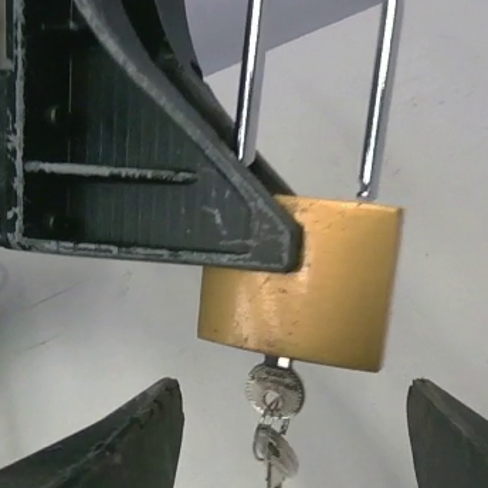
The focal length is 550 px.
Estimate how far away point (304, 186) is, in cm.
45.0
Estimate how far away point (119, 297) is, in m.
0.415
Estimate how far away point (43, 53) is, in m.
0.153
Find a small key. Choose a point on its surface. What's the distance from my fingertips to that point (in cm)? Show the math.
Where the fingertips would meet: at (296, 391), depth ≈ 14.9 cm
Small key: at (275, 392), depth ≈ 16.7 cm
Ahead = object depth - fingertip depth = 16.7 - 14.9 = 1.8 cm
Right of the fingertips ≈ -0.6 cm
Down from the fingertips ≈ 0.2 cm
Straight-line distance = sqrt(ahead^2 + right^2 + down^2) = sqrt(1.8^2 + (-0.6)^2 + 0.2^2) = 1.9 cm
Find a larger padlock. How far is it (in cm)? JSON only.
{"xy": [322, 314], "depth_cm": 15.2}
